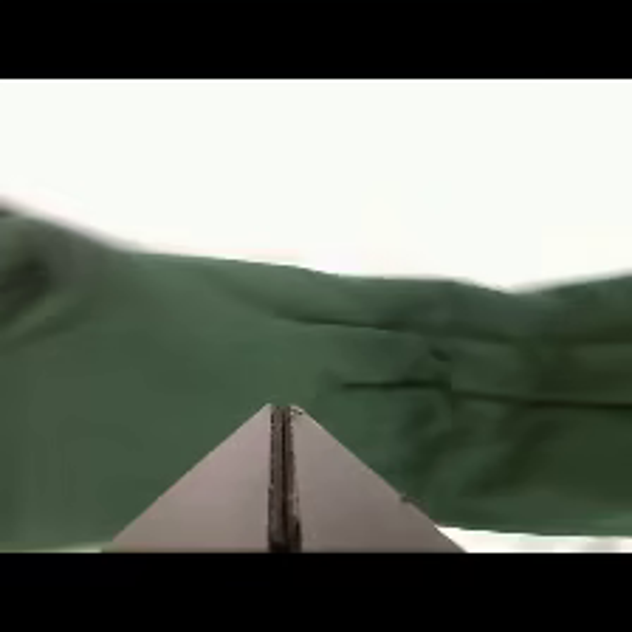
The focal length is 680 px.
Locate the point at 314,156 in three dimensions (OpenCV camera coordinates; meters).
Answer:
(0.012, -0.100, 0.398)

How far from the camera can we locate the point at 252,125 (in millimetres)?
375

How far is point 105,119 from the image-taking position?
33.3 centimetres

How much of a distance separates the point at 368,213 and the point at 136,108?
15.5 centimetres

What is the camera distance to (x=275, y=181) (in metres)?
0.386

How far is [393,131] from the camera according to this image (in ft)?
1.399

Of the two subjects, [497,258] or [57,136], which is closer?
[57,136]

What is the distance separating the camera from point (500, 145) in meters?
0.474

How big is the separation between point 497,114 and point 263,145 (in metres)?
0.188

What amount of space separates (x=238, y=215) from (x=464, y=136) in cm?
18.0

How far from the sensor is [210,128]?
362 millimetres

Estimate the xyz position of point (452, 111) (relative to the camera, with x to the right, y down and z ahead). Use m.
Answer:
(0.105, -0.144, 0.450)

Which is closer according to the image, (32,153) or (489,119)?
(32,153)

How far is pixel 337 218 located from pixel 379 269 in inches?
1.79

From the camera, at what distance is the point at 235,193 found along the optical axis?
0.374m

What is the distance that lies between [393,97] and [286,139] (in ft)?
0.276

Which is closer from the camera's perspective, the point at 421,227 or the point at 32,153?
the point at 32,153

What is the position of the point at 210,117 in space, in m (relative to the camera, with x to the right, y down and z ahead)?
(-0.045, -0.112, 0.361)

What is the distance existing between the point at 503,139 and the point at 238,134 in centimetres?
20.7

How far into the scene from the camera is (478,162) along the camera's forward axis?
0.467 metres

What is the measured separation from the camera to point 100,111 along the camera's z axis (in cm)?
33.1
